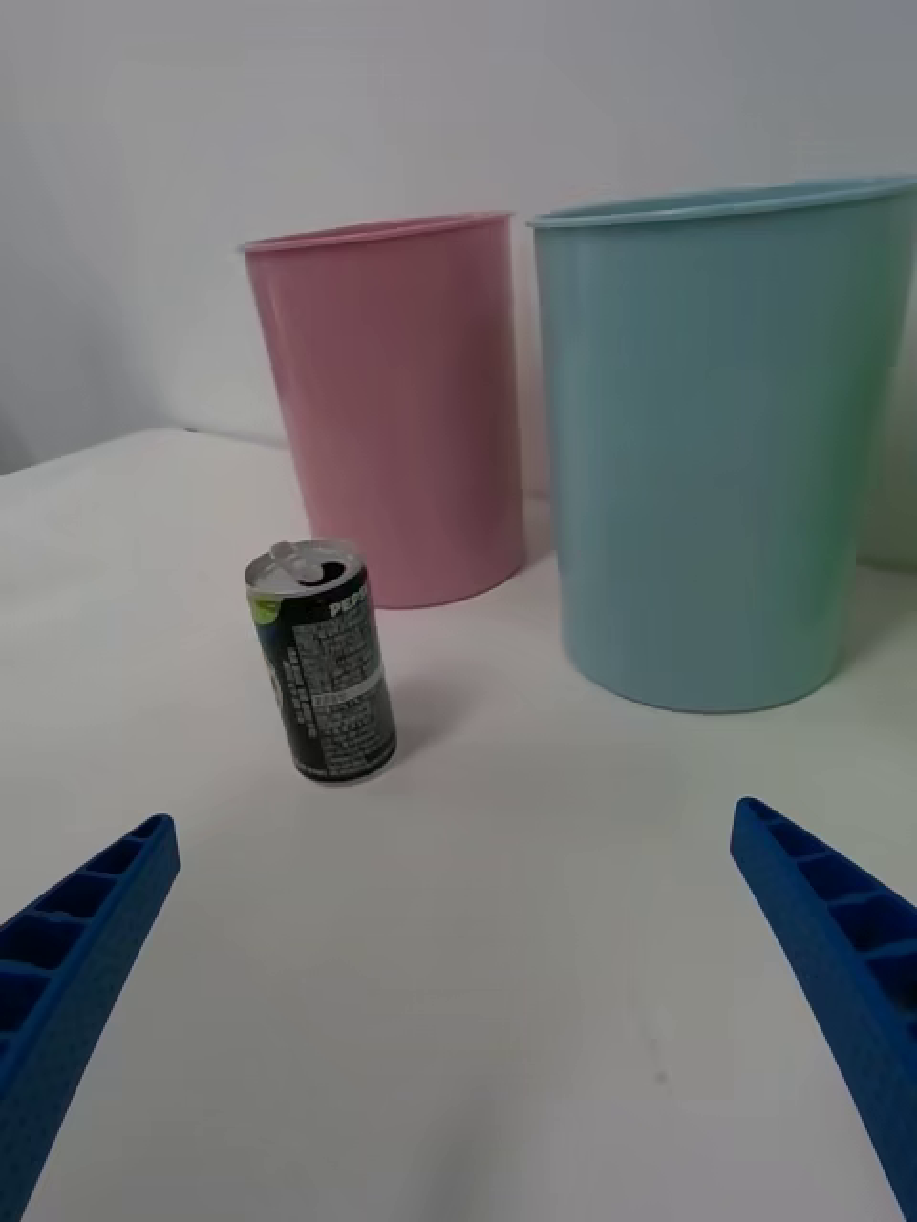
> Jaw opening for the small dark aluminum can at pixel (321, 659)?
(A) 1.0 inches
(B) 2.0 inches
(B) 2.0 inches
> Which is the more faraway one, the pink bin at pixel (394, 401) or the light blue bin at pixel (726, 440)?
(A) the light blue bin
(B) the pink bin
(B) the pink bin
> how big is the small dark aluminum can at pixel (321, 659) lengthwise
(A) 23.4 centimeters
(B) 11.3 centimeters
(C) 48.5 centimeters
(B) 11.3 centimeters
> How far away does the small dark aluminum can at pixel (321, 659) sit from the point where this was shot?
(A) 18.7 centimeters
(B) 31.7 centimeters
(B) 31.7 centimeters
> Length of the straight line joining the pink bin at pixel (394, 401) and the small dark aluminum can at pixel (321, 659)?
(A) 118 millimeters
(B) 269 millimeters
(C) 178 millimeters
(C) 178 millimeters
